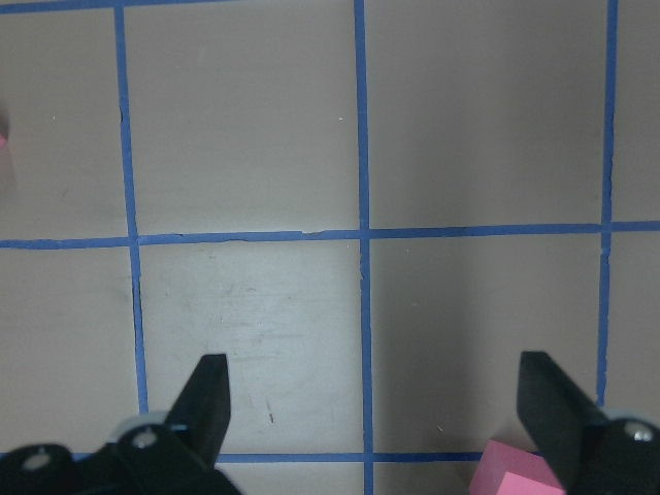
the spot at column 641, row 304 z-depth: 47.3 cm
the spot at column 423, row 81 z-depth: 47.2 cm
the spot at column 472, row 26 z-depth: 46.7 cm
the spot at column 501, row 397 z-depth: 48.7 cm
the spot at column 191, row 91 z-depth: 48.2 cm
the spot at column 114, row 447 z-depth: 9.6 cm
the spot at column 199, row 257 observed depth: 49.3 cm
